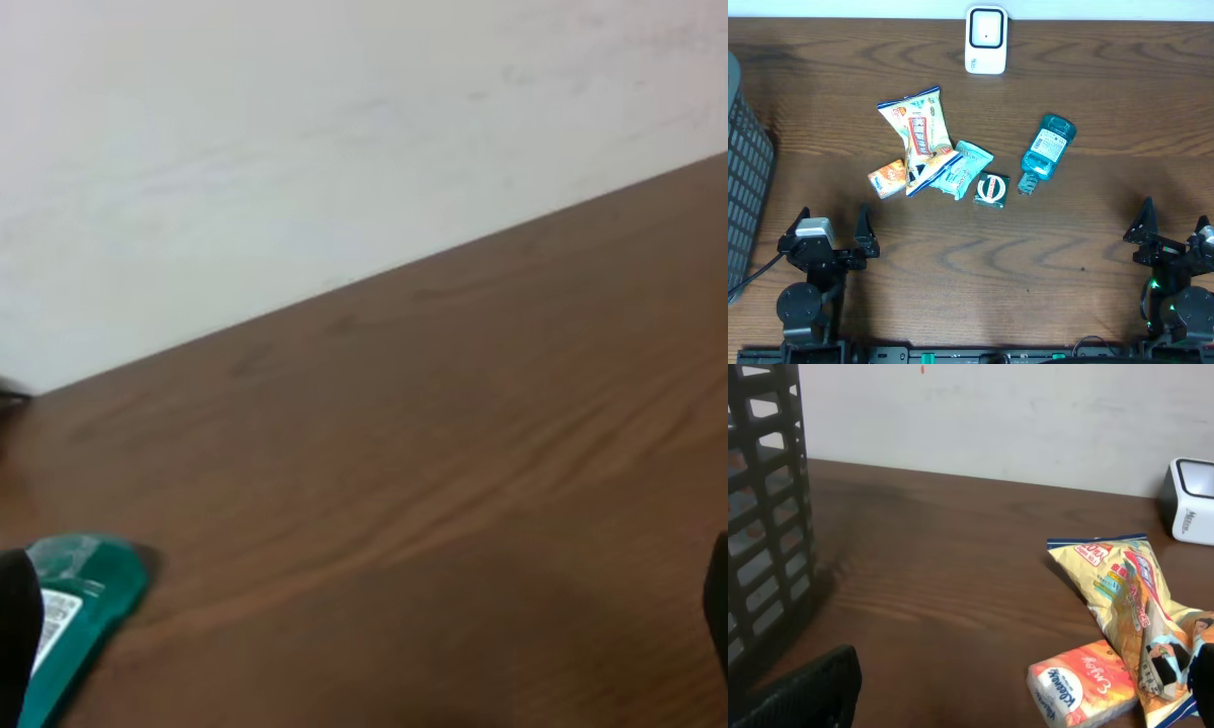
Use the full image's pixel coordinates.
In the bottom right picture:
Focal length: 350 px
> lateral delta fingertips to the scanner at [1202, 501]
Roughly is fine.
24 cm to the right
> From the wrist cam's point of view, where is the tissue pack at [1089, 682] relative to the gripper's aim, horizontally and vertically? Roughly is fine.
5 cm to the right, 12 cm down
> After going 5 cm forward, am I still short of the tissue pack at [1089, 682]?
yes
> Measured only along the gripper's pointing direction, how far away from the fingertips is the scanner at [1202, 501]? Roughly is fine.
37 cm
